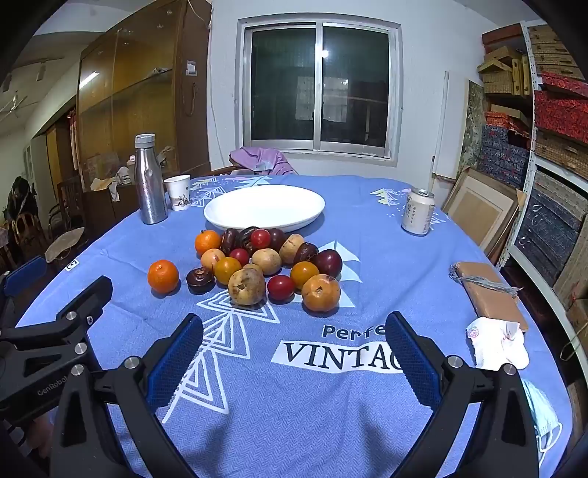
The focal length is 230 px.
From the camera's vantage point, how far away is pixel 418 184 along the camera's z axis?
4.815ft

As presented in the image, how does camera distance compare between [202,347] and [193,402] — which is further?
[202,347]

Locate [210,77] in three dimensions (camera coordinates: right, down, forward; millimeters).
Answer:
(-630, -1278, 1214)

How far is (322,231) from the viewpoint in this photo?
0.439m

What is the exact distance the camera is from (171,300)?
0.878 feet

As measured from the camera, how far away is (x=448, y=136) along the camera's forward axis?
3.900 feet

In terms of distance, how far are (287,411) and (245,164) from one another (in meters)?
1.357

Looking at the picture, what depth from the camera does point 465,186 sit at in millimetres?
1189

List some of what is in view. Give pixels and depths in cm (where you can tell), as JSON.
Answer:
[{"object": "plate", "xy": [265, 208], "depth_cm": 51.8}, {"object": "crumpled tissue", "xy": [498, 344]}, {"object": "brown packet", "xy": [489, 291]}, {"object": "drink can", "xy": [418, 211], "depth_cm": 41.1}]

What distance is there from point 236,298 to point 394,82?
176.1cm

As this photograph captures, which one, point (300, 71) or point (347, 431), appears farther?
point (300, 71)

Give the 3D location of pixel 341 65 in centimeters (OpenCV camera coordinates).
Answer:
(33.6, -134.2, 120.7)

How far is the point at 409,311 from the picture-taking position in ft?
0.839

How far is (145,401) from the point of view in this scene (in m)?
0.045

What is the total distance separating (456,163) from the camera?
50.24 inches

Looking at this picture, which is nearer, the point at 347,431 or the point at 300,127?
the point at 347,431

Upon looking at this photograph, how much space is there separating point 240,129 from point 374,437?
1.807 meters

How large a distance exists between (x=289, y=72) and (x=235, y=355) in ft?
5.924
